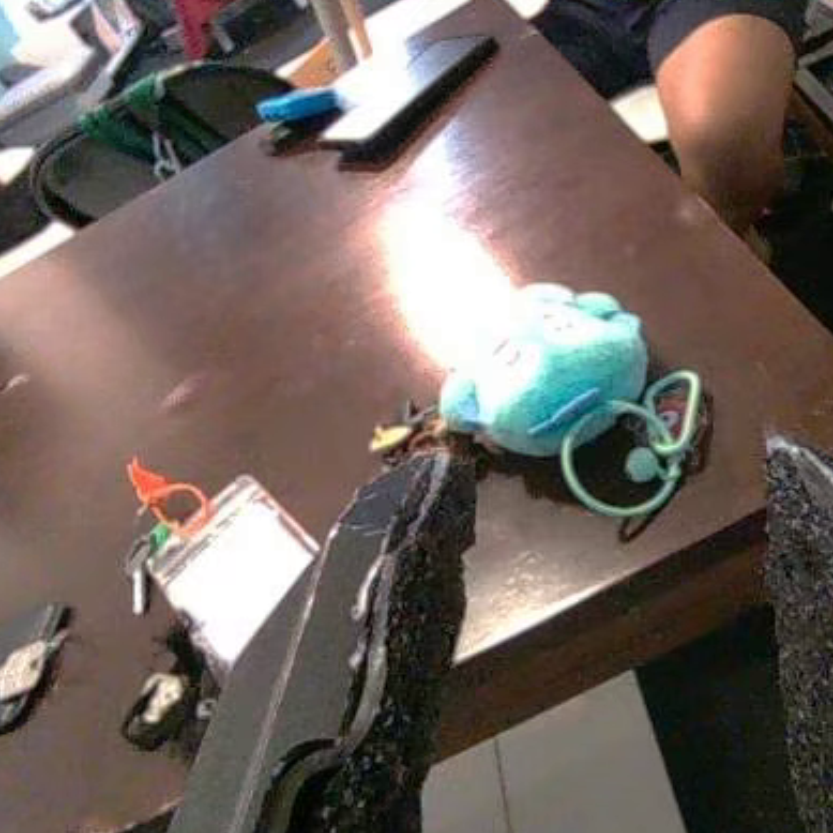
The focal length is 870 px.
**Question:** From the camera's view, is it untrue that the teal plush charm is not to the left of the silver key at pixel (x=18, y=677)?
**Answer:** No.

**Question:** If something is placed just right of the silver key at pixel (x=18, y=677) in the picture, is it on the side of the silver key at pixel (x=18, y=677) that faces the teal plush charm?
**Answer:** Yes.

